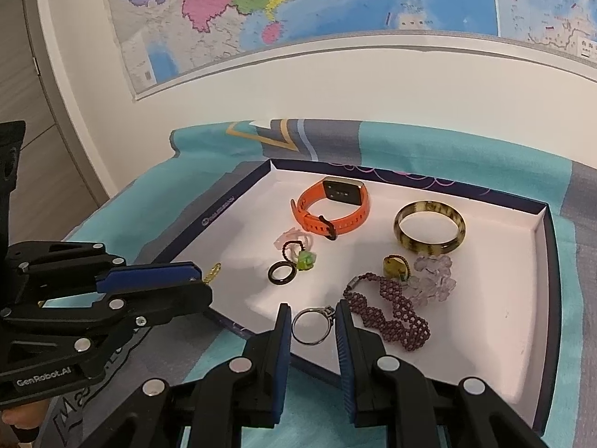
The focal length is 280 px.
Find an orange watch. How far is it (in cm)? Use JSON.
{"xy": [351, 192], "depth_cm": 26.0}
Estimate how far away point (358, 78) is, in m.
0.294
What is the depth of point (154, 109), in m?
0.564
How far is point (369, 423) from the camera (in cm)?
6.7
